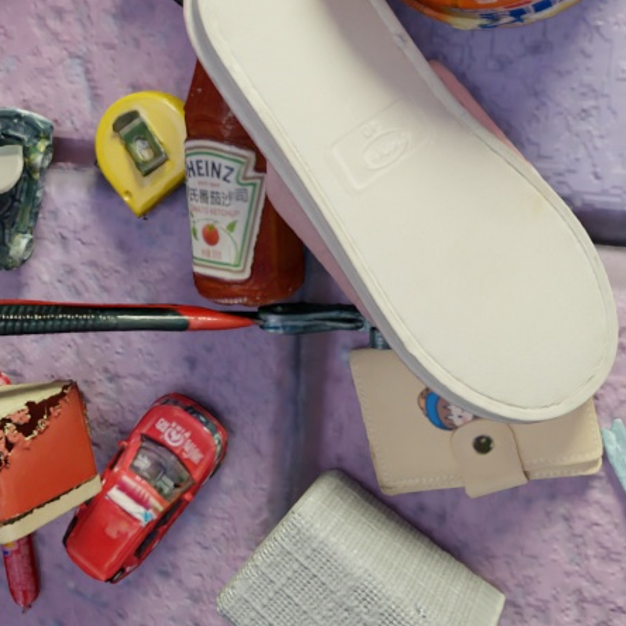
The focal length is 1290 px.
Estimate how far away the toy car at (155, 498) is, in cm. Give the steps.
Edge pixels: (207, 408), (80, 570)
Physical size ≈ 11.4 cm
Size in pixels = √((207 − 80)² + (570 − 408)²) = 206 px
Distance from the camera = focal length × physical size ÷ size in pixels = 1290 × 11.4 ÷ 206 = 71.4 cm
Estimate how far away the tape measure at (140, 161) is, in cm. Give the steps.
Edge pixels: (141, 90), (141, 217)
Physical size ≈ 6.7 cm
Size in pixels = 217 − 90 = 127 px
Distance from the camera = focal length × physical size ÷ size in pixels = 1290 × 6.7 ÷ 127 = 68.1 cm
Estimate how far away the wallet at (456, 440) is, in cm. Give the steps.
Edge pixels: (363, 425), (601, 429)
Physical size ≈ 12.1 cm
Size in pixels = √((601 − 363)² + (429 − 425)²) = 238 px
Distance from the camera = focal length × physical size ÷ size in pixels = 1290 × 12.1 ÷ 238 = 65.6 cm
